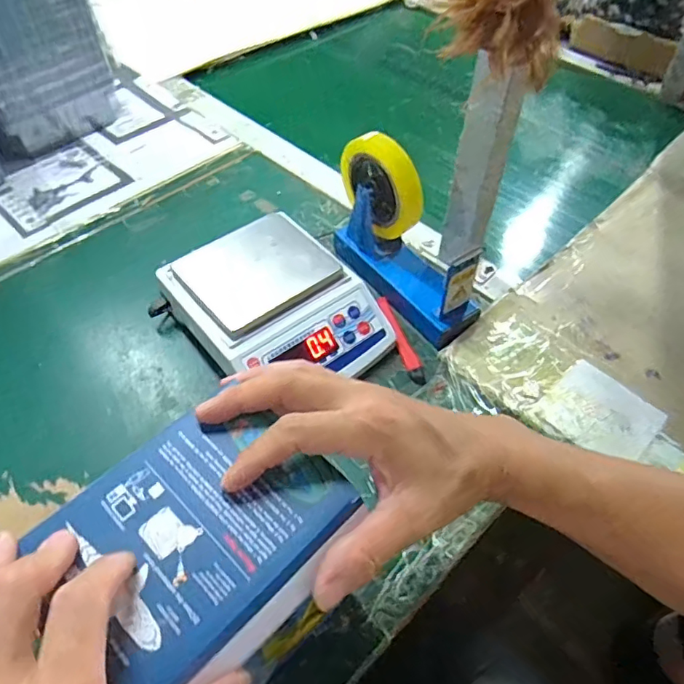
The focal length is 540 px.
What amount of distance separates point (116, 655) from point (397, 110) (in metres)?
0.946

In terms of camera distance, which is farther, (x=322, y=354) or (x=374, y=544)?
(x=322, y=354)

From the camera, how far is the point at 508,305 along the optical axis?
63.5 cm

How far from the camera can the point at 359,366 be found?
0.571 m

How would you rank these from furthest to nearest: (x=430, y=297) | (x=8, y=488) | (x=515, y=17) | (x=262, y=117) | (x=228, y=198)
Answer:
(x=262, y=117)
(x=228, y=198)
(x=430, y=297)
(x=8, y=488)
(x=515, y=17)

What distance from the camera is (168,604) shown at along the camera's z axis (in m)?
0.254

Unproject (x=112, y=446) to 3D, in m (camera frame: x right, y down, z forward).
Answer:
(-0.224, 0.102, 0.527)

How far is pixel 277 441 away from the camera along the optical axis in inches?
10.88

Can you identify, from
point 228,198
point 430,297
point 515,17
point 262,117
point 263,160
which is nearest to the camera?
point 515,17

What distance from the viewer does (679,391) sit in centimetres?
56.5

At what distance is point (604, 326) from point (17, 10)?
32.55 inches

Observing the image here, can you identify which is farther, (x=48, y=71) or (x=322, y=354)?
(x=48, y=71)

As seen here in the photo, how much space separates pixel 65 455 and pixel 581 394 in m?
0.522

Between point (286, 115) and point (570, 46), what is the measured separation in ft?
2.022

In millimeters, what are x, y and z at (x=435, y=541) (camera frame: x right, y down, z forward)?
(82, 174, 472)

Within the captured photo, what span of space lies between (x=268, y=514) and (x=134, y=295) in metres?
0.439

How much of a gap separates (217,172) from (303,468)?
1.991 feet

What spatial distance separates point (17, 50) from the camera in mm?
714

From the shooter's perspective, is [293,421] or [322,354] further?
[322,354]

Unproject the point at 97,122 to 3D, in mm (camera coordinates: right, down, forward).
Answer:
(-394, -353, 868)

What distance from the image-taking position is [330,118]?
1.036m

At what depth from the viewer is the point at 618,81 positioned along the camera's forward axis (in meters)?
1.020

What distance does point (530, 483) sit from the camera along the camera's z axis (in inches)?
12.30
